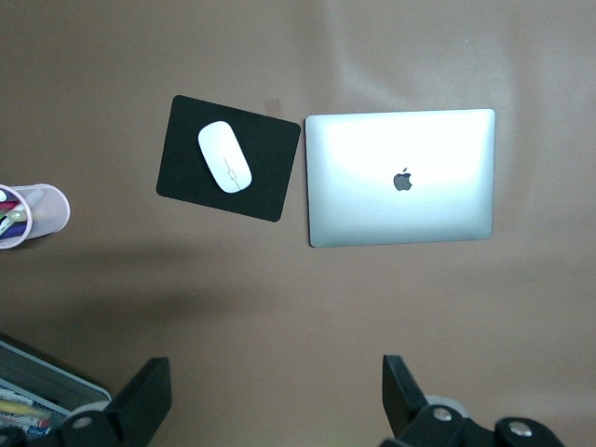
With x increasing toward the image's left edge, which of the silver-grey laptop or the cup has the smaller x? the silver-grey laptop
If the photo were rotated 180 degrees, which side of the silver-grey laptop would the cup be on, left or right? right
